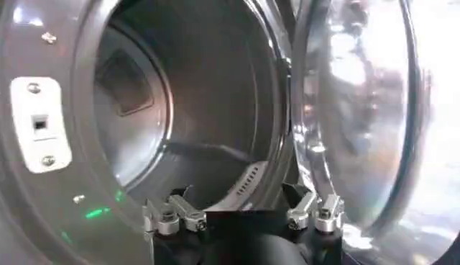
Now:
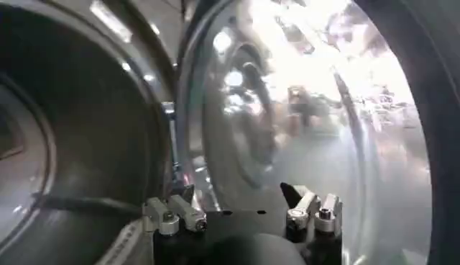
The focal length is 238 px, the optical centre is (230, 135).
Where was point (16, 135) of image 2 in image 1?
[147, 91]
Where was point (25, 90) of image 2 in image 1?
[154, 52]
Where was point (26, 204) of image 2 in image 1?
[154, 146]
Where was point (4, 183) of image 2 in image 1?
[141, 128]
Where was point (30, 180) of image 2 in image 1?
[156, 128]
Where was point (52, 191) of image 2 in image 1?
[171, 138]
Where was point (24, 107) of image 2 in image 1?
[153, 67]
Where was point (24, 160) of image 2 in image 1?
[153, 111]
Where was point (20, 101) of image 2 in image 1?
[150, 62]
